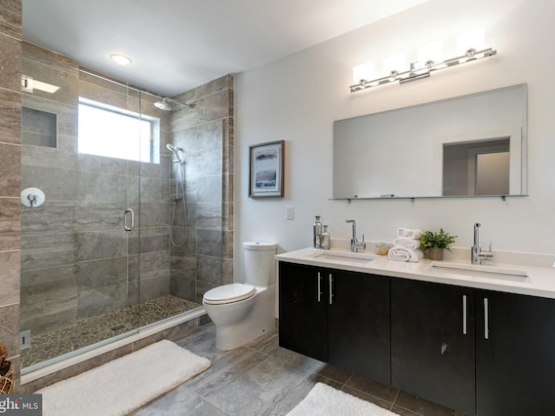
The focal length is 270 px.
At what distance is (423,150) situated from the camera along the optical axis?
5.99 feet

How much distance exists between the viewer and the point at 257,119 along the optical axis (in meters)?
2.74

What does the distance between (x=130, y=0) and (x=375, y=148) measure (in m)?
2.00

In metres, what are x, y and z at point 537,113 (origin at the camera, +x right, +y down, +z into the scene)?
(1.49, -0.54, 1.48)

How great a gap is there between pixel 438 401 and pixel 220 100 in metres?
3.04

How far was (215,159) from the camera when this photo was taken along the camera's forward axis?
2.97 metres

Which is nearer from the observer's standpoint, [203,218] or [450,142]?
[450,142]

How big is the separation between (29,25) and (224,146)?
5.64 feet

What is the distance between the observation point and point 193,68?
278cm

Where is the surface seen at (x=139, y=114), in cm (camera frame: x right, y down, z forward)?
(-150, -102, 299)

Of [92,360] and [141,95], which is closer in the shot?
[92,360]

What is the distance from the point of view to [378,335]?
152 cm

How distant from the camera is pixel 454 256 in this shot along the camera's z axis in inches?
66.9

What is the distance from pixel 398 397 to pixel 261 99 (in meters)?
2.63

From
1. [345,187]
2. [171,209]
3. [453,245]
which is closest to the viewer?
[453,245]

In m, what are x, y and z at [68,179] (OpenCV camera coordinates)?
(-1.89, -0.26, 2.51)

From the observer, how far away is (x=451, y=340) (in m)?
1.31

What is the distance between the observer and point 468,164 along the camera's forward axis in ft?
5.48

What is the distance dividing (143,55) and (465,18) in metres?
2.60

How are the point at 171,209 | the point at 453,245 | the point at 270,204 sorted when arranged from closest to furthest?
the point at 453,245, the point at 270,204, the point at 171,209

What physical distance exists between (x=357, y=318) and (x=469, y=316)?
0.58m

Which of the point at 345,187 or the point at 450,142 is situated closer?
the point at 450,142

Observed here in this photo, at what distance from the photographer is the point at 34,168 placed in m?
2.26
